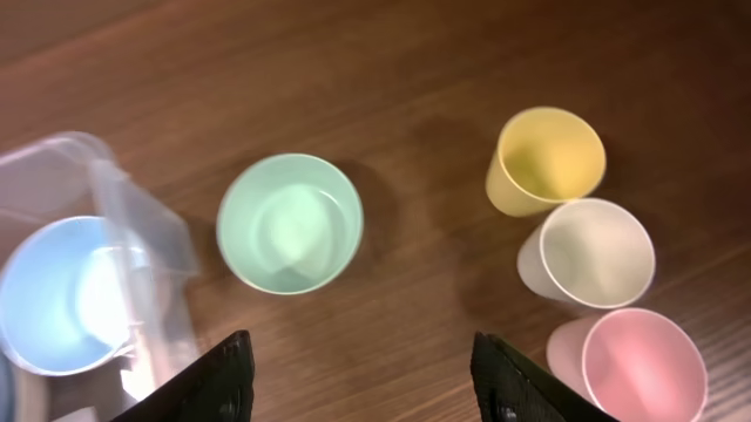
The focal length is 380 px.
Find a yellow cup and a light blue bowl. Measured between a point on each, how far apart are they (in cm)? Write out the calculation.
Yellow cup: at (546, 171), depth ≈ 34.9 cm
Light blue bowl: at (63, 321), depth ≈ 31.8 cm
Difference in the image plane ≈ 44.0 cm
Depth difference = 34.9 - 31.8 = 3.1 cm
Straight-line distance = √(difference in the image plane² + depth difference²) = √(44.0² + 3.1²) = 44.1 cm
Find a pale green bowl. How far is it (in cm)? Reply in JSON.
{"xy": [290, 211], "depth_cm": 36.5}
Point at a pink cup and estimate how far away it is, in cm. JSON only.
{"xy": [624, 356], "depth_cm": 30.2}
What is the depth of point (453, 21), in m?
0.418
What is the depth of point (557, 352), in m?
0.293
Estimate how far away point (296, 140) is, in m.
0.388
